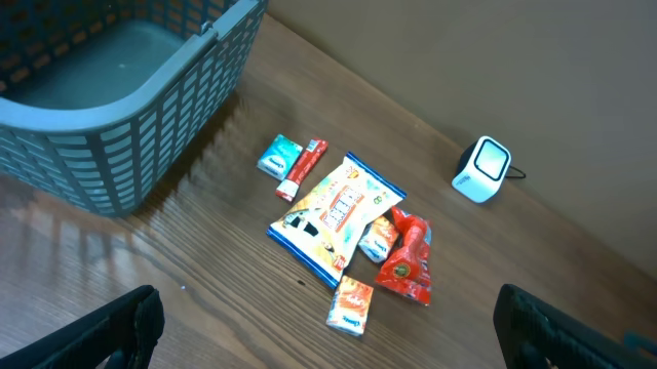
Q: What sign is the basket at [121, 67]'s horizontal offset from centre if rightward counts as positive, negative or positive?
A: negative
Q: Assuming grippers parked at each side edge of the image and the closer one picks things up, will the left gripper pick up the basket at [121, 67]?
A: yes
